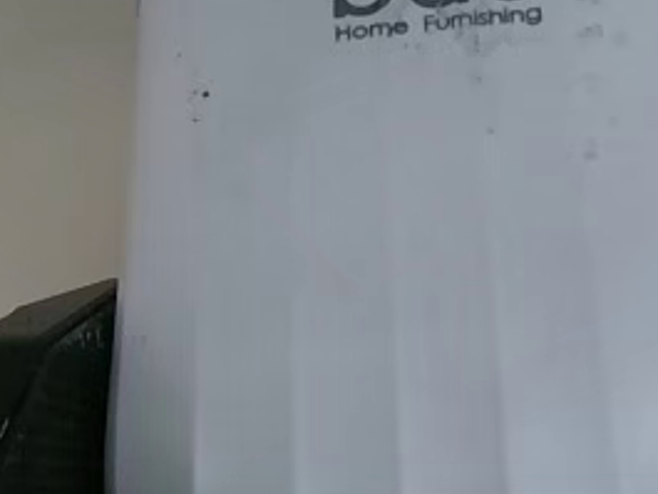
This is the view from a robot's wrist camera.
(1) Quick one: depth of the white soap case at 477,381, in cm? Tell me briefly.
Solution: Maybe 7.0 centimetres.
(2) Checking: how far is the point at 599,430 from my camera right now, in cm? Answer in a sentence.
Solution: The point at 599,430 sits about 6.8 centimetres away.
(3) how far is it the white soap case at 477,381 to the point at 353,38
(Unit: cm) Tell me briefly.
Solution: ~3.3 centimetres
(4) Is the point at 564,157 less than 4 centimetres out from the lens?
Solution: No.
